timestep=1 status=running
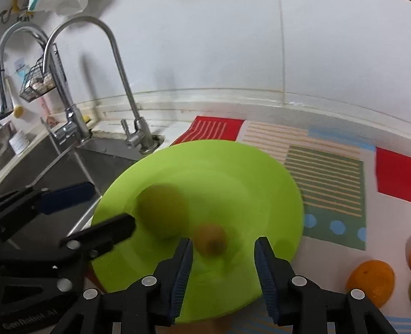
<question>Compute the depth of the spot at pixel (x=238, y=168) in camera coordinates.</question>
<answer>The z-distance from the camera to the spot at pixel (x=238, y=168) is 23.0 cm.</answer>
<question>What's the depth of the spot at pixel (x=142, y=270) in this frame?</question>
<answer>Along the camera's viewing axis, the spot at pixel (x=142, y=270) is 15.5 cm out.</answer>
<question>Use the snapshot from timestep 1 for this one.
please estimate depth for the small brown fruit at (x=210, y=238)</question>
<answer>The distance between the lens and the small brown fruit at (x=210, y=238) is 15.3 cm.</answer>
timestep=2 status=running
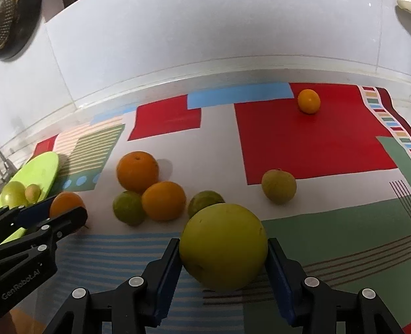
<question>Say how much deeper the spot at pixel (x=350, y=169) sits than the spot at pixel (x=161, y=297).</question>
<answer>The camera's distance to the spot at pixel (x=350, y=169) is greater than its distance to the spot at pixel (x=161, y=297) by 9.7 cm.</answer>
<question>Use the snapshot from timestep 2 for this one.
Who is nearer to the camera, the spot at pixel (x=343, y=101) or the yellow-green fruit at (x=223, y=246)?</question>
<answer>Comparing how far the spot at pixel (x=343, y=101) and the yellow-green fruit at (x=223, y=246) are from the camera, the nearer is the yellow-green fruit at (x=223, y=246).</answer>
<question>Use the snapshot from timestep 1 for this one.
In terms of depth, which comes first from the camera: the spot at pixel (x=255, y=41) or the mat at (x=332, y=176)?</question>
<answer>Of the two, the spot at pixel (x=255, y=41) and the mat at (x=332, y=176), the one nearest the camera is the mat at (x=332, y=176).</answer>
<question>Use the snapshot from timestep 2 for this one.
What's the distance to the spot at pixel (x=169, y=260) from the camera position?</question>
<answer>The spot at pixel (x=169, y=260) has a depth from the camera of 8.7 cm.</answer>
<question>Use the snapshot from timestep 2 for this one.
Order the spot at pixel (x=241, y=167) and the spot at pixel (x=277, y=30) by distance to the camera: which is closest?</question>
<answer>Between the spot at pixel (x=241, y=167) and the spot at pixel (x=277, y=30), the lens is nearest to the spot at pixel (x=241, y=167).</answer>
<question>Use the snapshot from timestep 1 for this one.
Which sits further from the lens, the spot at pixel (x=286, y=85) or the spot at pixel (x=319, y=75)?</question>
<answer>Between the spot at pixel (x=319, y=75) and the spot at pixel (x=286, y=85), the object deeper in the scene is the spot at pixel (x=286, y=85).</answer>
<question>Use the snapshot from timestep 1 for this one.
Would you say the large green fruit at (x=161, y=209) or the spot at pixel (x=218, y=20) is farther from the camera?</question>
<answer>Out of the large green fruit at (x=161, y=209) and the spot at pixel (x=218, y=20), the one further from the camera is the spot at pixel (x=218, y=20).</answer>
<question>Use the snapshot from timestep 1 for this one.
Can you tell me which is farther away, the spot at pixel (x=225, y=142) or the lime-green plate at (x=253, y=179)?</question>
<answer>Out of the spot at pixel (x=225, y=142) and the lime-green plate at (x=253, y=179), the one further from the camera is the spot at pixel (x=225, y=142).</answer>
